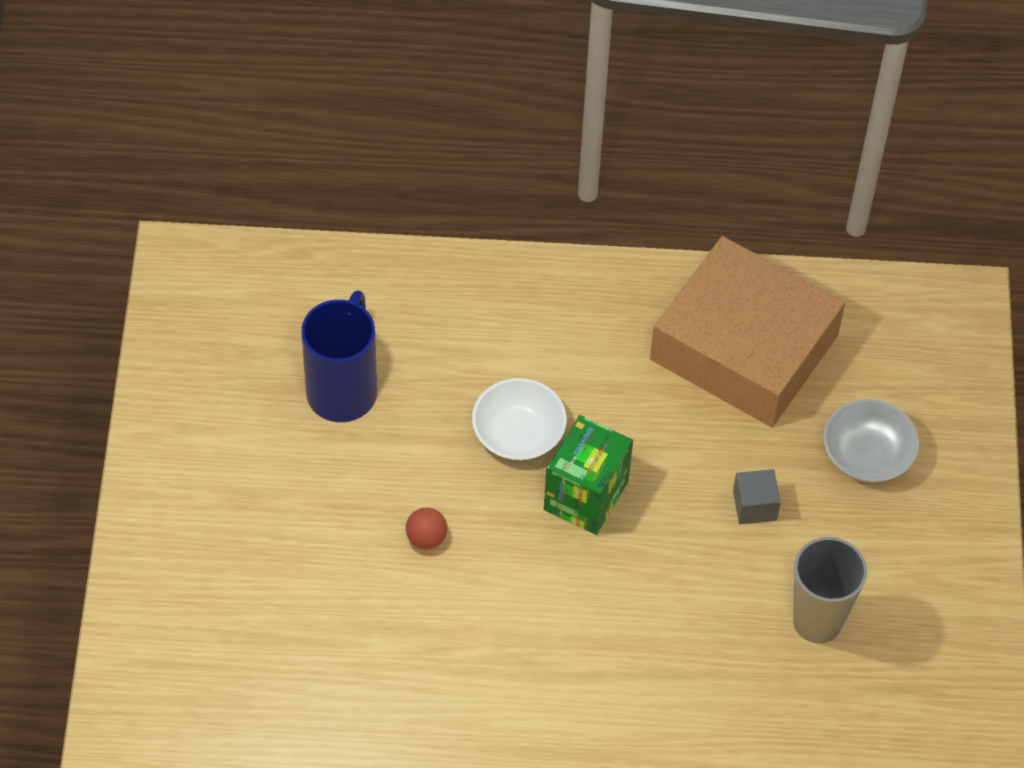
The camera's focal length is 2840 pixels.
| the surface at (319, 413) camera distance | 2.76 meters |
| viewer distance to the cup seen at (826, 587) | 2.65 meters |
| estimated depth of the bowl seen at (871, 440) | 2.76 meters |
